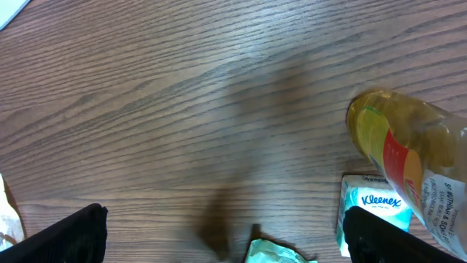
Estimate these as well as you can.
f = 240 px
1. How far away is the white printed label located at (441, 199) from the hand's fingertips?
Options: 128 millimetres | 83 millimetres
83 millimetres
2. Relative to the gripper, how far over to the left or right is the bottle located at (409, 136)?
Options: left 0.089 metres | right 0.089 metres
right 0.089 metres
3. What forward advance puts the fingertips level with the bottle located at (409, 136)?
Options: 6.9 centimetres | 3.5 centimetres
3.5 centimetres
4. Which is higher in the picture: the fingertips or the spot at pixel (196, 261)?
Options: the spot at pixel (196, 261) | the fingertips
the fingertips
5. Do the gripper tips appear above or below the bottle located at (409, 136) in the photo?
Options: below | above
below
